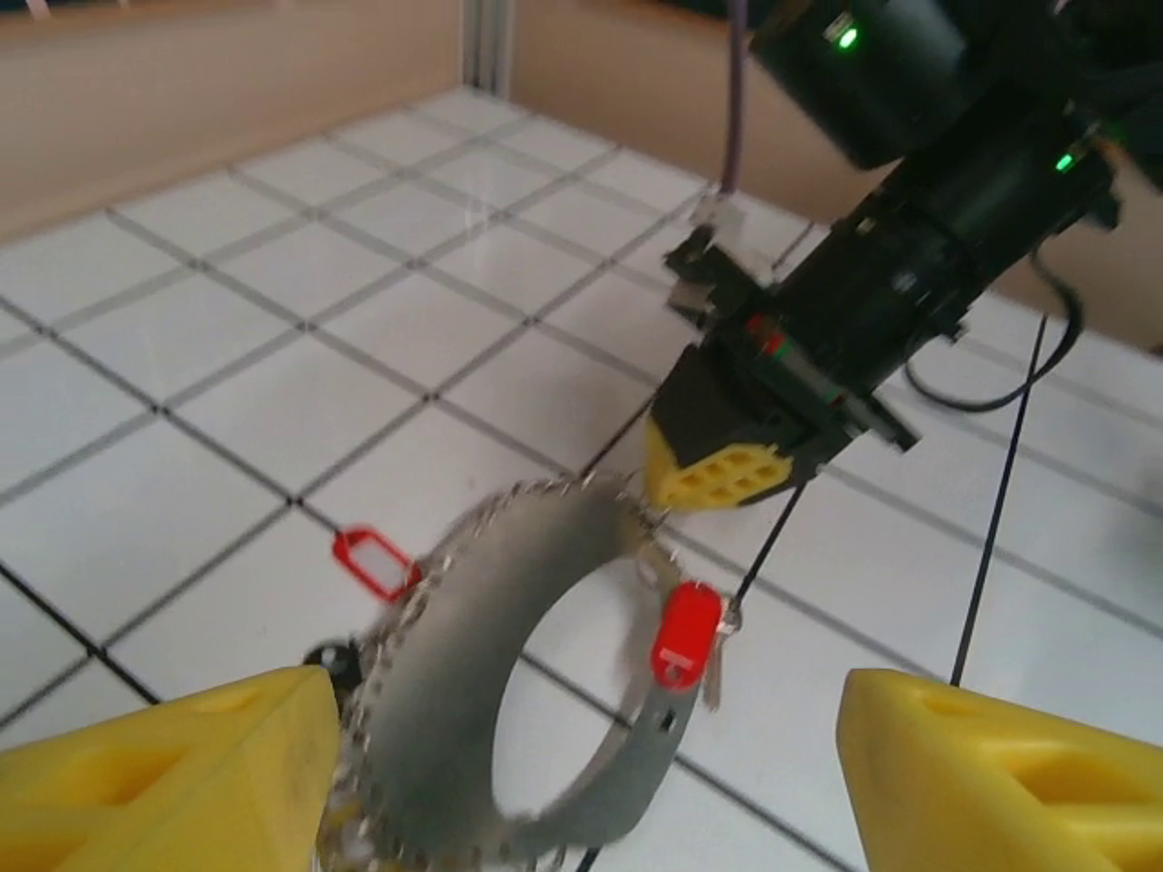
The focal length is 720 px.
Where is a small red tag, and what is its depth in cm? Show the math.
Location: (684, 644)
Endpoints: (671, 687), (702, 584)
Size in the image = √((702 - 671)² + (687 - 584)²) = 108 px
Physical size ≈ 4.4 cm
Depth = focal length × physical size / size in the image = 720 × 4.4 / 108 = 29.3 cm
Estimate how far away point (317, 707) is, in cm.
8.9
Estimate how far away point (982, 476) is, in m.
0.422
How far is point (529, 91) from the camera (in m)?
0.809
